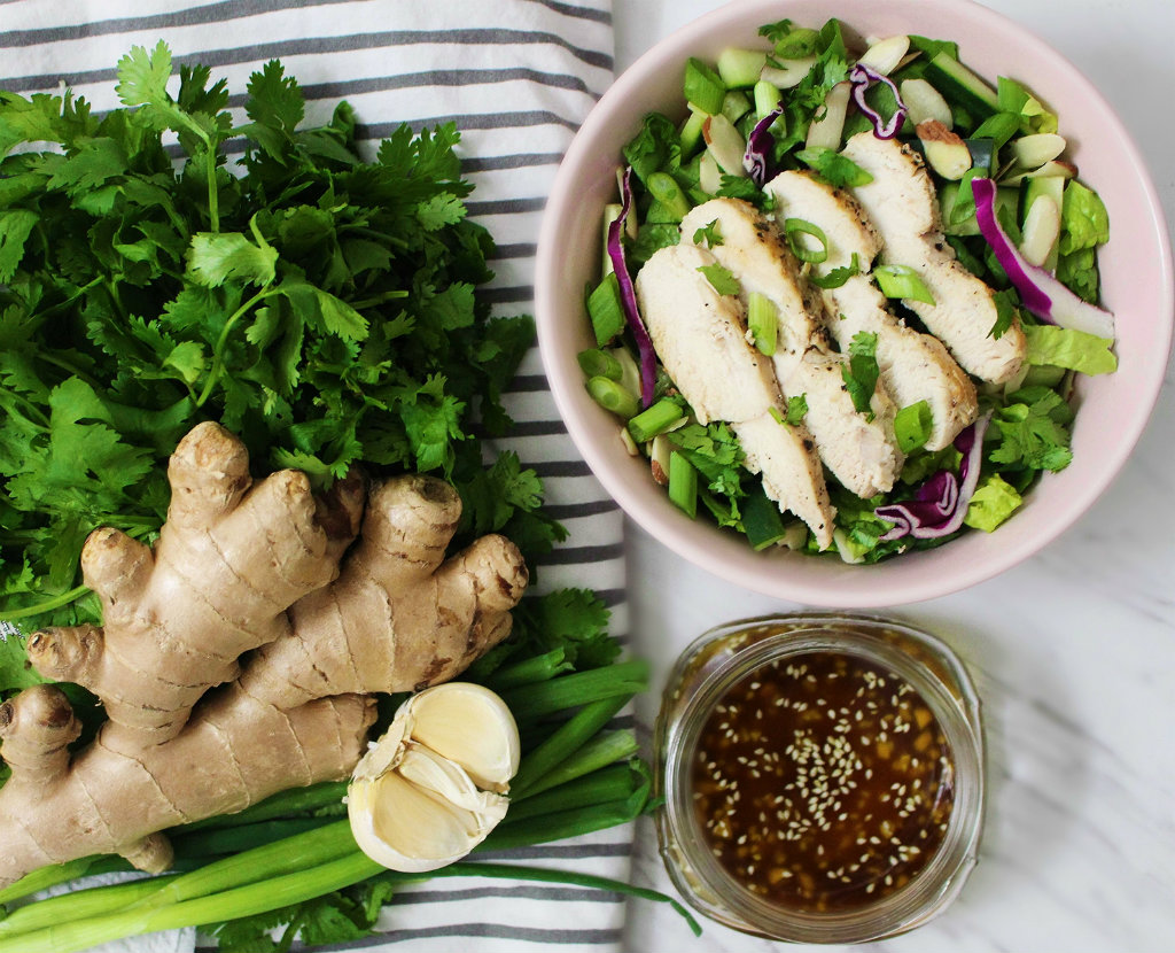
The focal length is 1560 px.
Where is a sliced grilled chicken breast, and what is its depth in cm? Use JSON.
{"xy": [730, 379], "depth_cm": 34.4}
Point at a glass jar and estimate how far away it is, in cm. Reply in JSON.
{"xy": [794, 774], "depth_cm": 40.4}
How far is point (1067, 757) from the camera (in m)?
0.415
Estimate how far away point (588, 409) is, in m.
0.351
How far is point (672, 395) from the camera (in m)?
0.359
